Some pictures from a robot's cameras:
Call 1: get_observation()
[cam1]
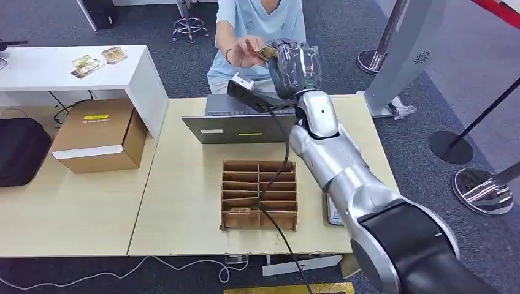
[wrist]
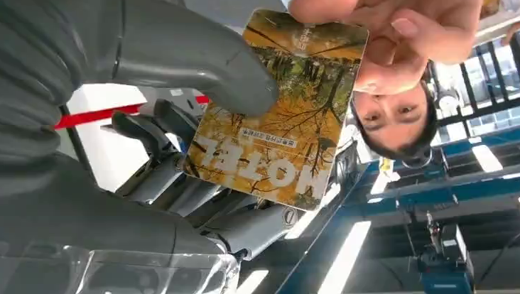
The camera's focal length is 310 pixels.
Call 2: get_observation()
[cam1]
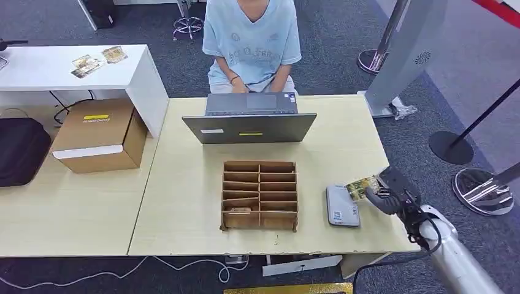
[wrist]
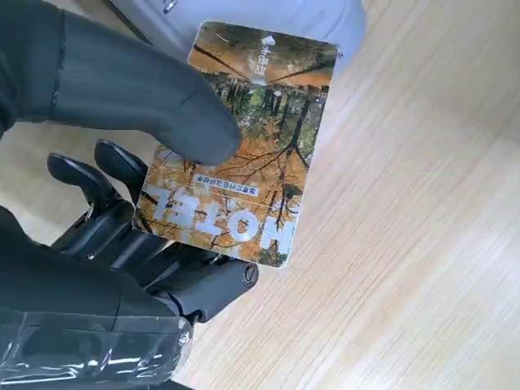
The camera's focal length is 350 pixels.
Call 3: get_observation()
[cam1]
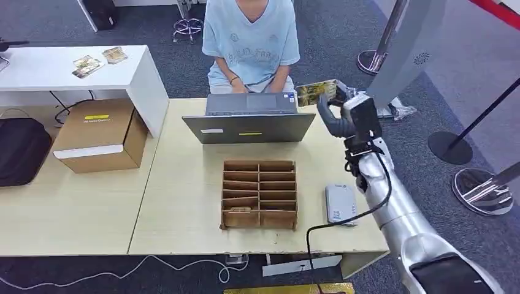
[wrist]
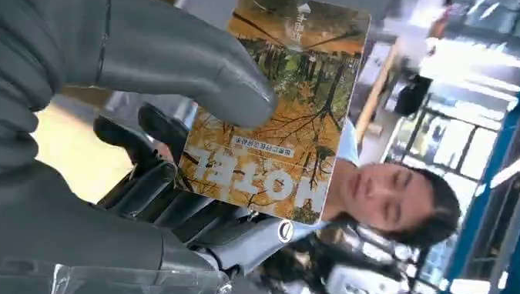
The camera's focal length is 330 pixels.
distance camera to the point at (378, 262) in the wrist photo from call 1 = 3.29 m
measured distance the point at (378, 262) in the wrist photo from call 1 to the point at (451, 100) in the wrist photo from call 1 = 2.23 m
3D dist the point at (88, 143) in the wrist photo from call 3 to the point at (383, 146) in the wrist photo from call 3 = 2.81 m
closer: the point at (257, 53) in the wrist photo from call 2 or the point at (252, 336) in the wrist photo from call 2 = The point at (257, 53) in the wrist photo from call 2
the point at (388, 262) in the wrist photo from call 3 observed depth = 1.79 m
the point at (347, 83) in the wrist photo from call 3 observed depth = 0.12 m
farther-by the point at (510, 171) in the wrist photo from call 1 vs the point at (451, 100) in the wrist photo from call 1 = 1.76 m
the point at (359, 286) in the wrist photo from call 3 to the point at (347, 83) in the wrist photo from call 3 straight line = 1.85 m
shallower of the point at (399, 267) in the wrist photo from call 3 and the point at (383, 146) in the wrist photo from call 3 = The point at (399, 267) in the wrist photo from call 3
